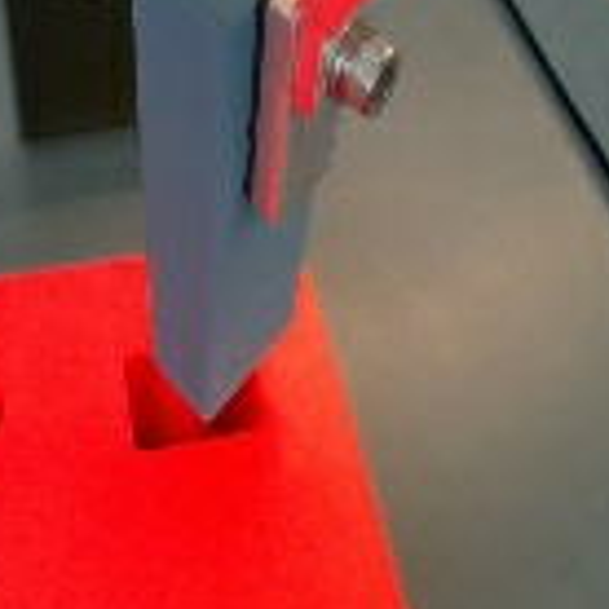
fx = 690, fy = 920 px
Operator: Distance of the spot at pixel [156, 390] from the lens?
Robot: About 223 millimeters
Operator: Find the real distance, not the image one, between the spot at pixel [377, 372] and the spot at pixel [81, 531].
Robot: About 142 millimeters
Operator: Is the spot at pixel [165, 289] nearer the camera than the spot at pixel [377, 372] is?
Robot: Yep
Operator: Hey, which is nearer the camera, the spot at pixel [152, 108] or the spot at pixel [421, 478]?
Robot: The spot at pixel [152, 108]
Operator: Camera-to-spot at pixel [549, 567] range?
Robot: About 268 millimeters
